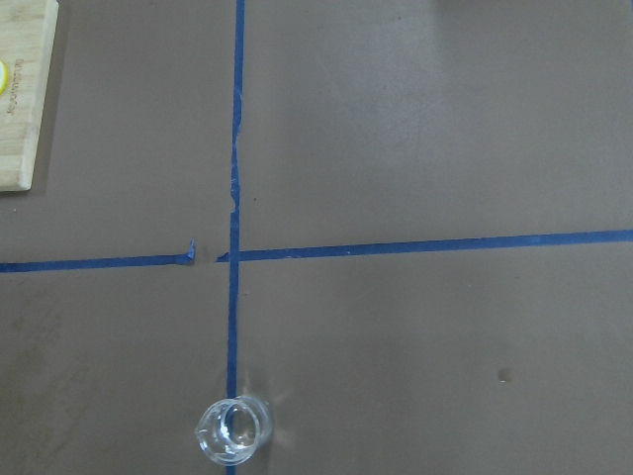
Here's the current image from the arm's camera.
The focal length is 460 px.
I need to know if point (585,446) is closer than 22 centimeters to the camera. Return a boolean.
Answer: False
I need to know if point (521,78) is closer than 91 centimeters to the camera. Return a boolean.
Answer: True
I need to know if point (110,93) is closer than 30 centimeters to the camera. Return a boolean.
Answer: False
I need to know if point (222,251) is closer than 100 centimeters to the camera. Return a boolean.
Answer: True
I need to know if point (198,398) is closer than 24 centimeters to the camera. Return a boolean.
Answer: False
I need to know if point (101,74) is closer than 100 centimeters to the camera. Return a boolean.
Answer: True
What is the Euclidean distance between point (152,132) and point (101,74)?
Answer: 10.3 centimeters.
